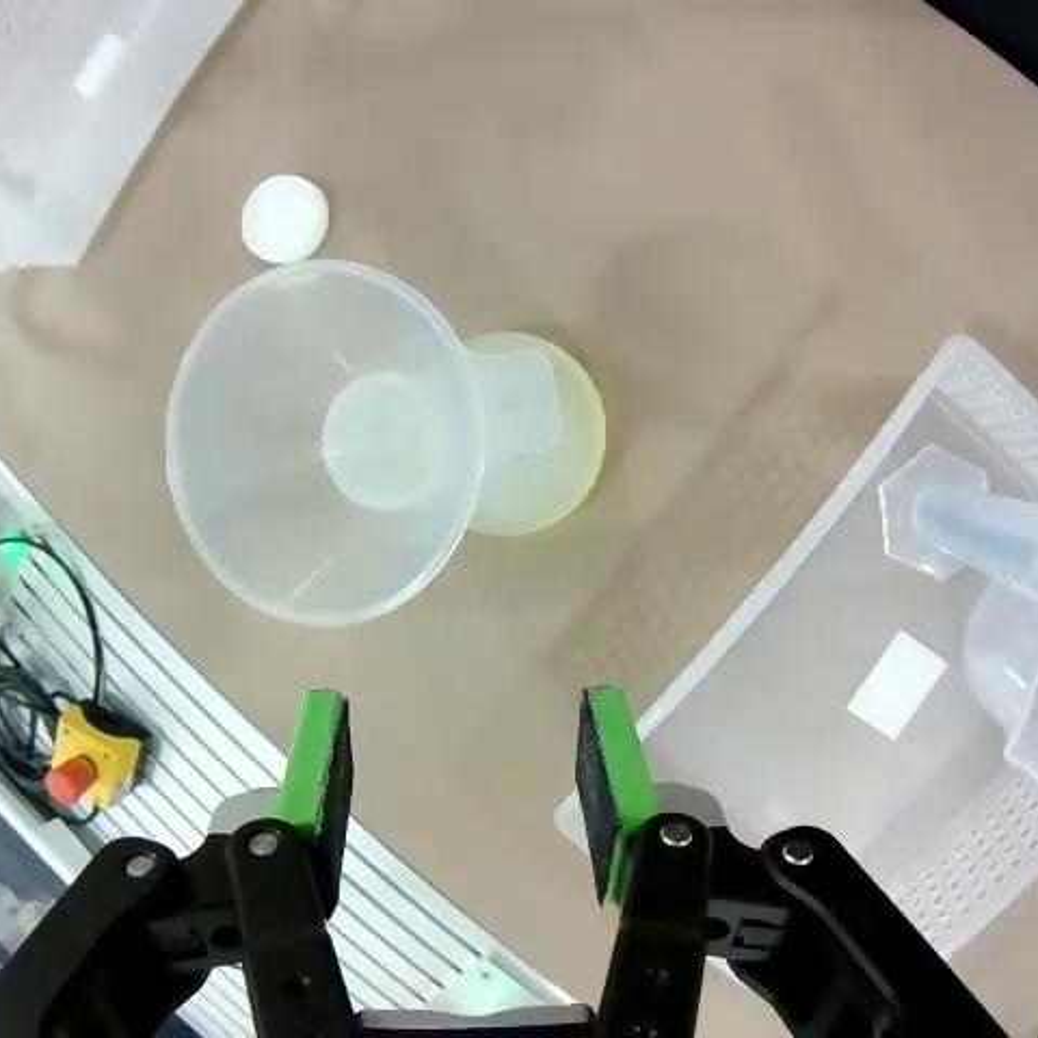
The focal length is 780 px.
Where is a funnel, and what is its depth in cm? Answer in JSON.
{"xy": [338, 431], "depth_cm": 26.0}
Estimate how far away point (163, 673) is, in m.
0.69
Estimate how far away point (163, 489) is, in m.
0.49
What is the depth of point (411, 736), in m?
0.45
